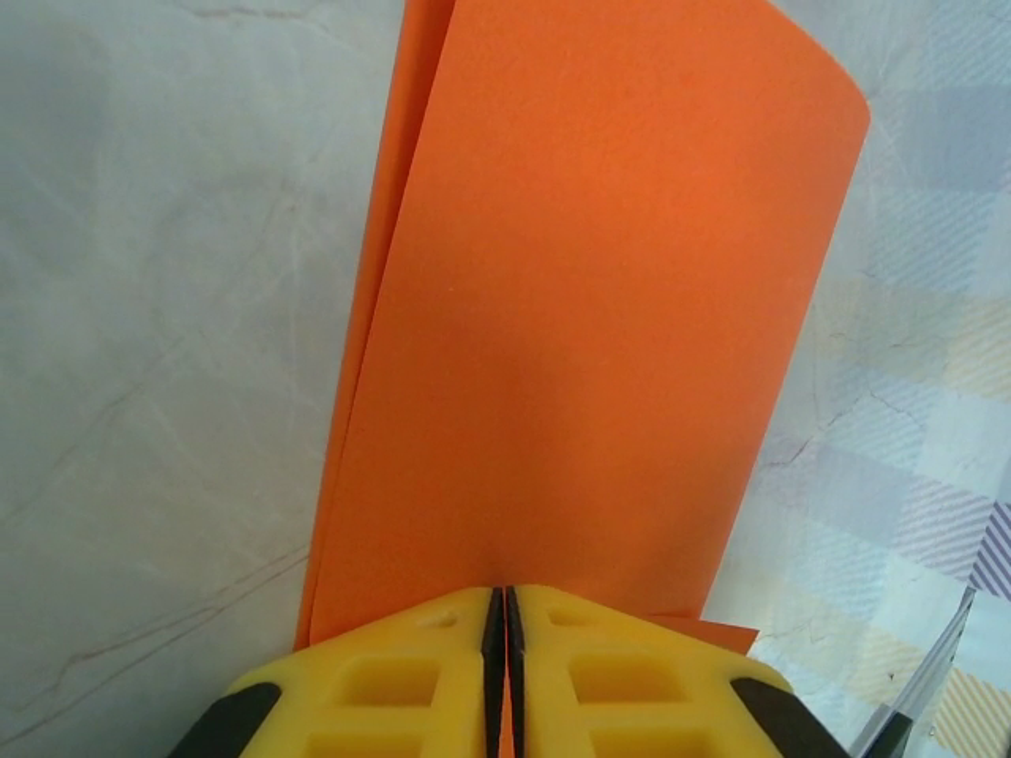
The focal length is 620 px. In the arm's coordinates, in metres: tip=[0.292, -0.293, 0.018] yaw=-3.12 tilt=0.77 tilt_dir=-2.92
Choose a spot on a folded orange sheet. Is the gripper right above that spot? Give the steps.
Folded orange sheet: pixel (601, 316)
Going straight down, the gripper lands at: (493, 609)
Gap right in the picture ≈ 0.019 m
Gap up in the picture ≈ 0.043 m
Picture right, in the arm's axes = (cos(yaw), sin(yaw)) = (cos(-3.12), sin(-3.12)) = (-1.000, -0.022)
Picture up, in the arm's axes = (-sin(yaw), cos(yaw)) = (0.022, -1.000)
Move = gap right × picture right + gap up × picture up = 0.019 × (-1.000, -0.022) + 0.043 × (0.022, -1.000) = (-0.018, -0.043) m
New position = tip + move = (0.292, -0.293) + (-0.018, -0.043) = (0.274, -0.336) m
Distance to move = √((-0.018)² + (-0.043)²) = 0.047 m
Lined up (within 0.02 m)? 0.047 ≥ 0.02, so no
